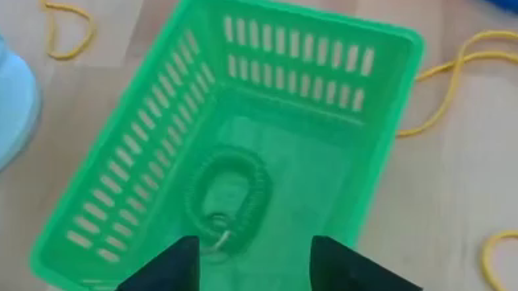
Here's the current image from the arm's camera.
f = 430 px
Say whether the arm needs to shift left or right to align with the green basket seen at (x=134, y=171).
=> Pretty sure it's left.
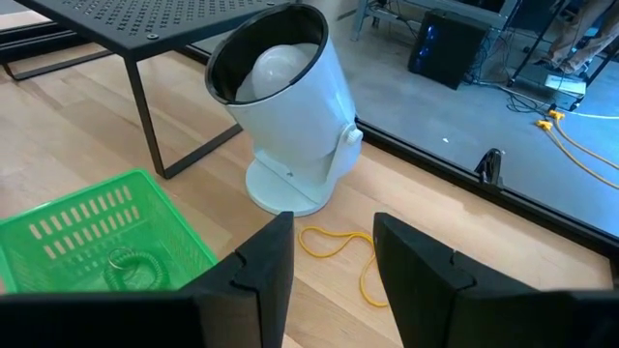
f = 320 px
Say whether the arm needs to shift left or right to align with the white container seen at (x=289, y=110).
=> Pretty sure it's left.
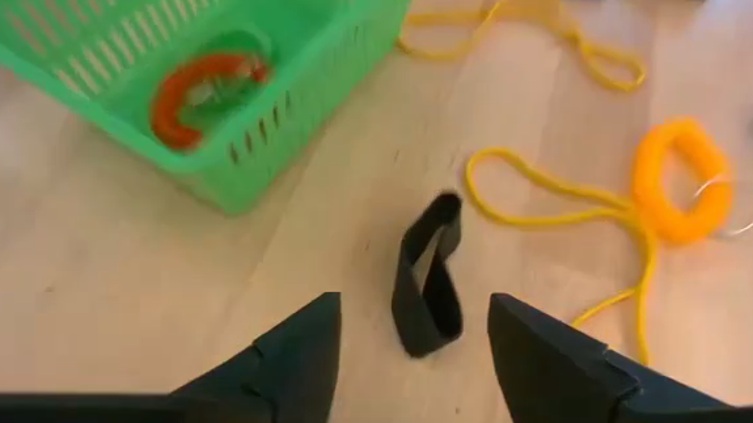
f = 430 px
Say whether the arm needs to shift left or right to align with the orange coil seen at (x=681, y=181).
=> Pretty sure it's right.
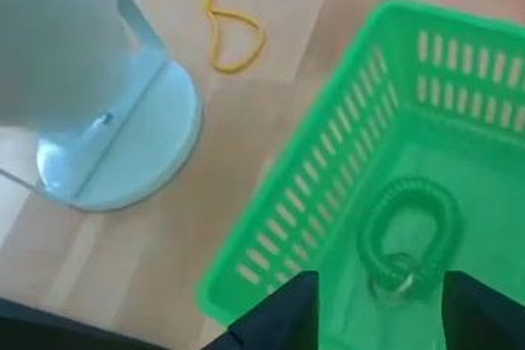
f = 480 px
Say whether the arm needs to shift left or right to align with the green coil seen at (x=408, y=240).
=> Pretty sure it's right.
